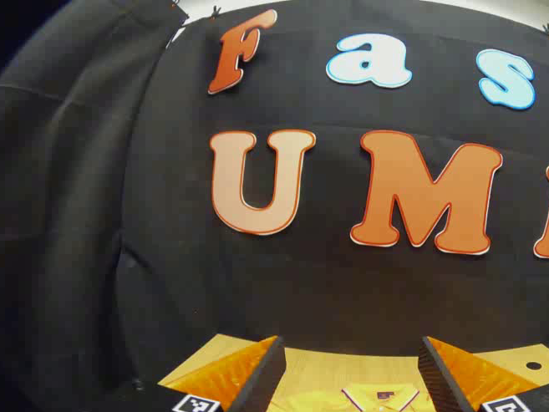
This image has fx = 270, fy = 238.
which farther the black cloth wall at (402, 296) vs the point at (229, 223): the point at (229, 223)
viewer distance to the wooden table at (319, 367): 58.8 centimetres
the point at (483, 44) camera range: 50.0 centimetres
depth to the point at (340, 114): 63.8 centimetres
